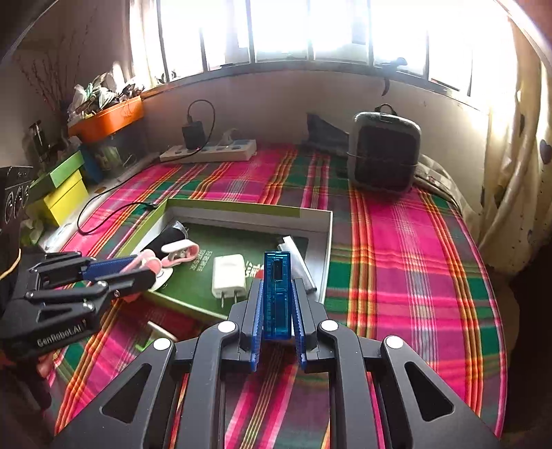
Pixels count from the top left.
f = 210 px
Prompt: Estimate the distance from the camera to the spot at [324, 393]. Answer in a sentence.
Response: From the lens, the spot at [324, 393] is about 13 cm away.

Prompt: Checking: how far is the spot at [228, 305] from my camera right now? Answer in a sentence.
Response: The distance between the lens and the spot at [228, 305] is 20 cm.

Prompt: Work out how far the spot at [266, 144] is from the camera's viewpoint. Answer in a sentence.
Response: The spot at [266, 144] appears at a camera distance of 51 cm.

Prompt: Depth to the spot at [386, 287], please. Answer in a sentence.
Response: The spot at [386, 287] appears at a camera distance of 20 cm.

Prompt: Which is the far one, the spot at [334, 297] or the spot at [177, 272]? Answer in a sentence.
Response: In this photo, of the spot at [334, 297] and the spot at [177, 272], the more distant one is the spot at [177, 272].

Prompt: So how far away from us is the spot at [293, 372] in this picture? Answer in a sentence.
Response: The spot at [293, 372] has a depth from the camera of 15 cm.

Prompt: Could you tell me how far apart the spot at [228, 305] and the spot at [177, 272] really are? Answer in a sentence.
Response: Measured in 3D, the distance from the spot at [228, 305] to the spot at [177, 272] is 8 cm.

